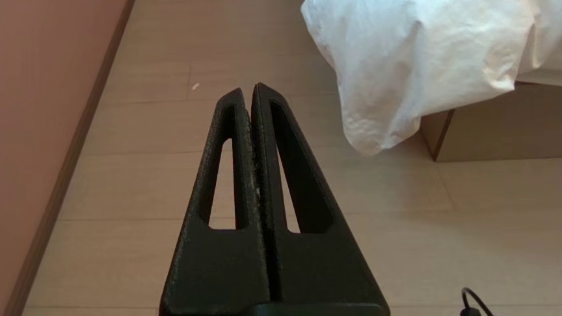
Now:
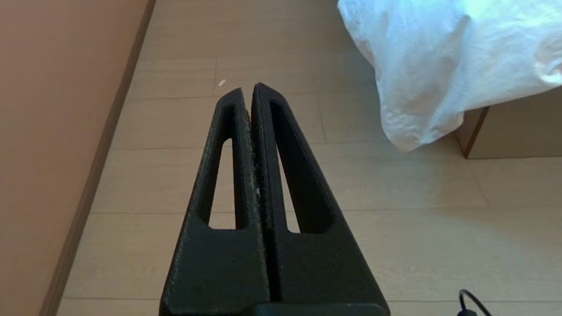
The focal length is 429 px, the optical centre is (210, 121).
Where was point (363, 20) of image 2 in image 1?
[323, 24]
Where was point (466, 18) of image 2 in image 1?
[417, 23]
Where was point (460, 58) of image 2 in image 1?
[414, 64]
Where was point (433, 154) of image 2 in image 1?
[402, 157]
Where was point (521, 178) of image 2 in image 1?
[489, 180]
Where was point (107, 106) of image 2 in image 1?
[77, 112]
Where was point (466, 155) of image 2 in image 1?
[434, 158]
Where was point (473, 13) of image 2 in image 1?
[424, 19]
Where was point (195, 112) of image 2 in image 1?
[167, 117]
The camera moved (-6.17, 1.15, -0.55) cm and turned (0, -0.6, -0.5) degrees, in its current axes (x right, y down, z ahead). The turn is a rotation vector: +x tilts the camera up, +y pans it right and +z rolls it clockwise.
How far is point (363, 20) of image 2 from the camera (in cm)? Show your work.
In image 1: (323, 24)
Lens distortion: small
Without the rotation = (323, 24) rotated by (0, 0.6, 0.5) degrees = (329, 25)
Shift in x = 329 - 363 = -34 px
Pixels from centre = 329 - 210 = 119 px
Depth = (focal length × move right - pixels from centre × move ahead) / shift = (429 × (-6.17) - 119 × (-0.55)) / (-34) = (-2646.93 - (-65.45)) / (-34) = -2581.48 / (-34) = 75.9 cm
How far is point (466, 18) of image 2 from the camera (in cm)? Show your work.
In image 1: (417, 23)
Lens distortion: small
Without the rotation = (417, 23) rotated by (0, 0.6, 0.5) degrees = (423, 24)
Shift in x = 423 - 466 = -43 px
Pixels from centre = 423 - 210 = 213 px
Depth = (focal length × move right - pixels from centre × move ahead) / shift = (429 × (-6.17) - 213 × (-0.55)) / (-43) = (-2646.93 - (-117.15)) / (-43) = -2529.78 / (-43) = 58.8 cm
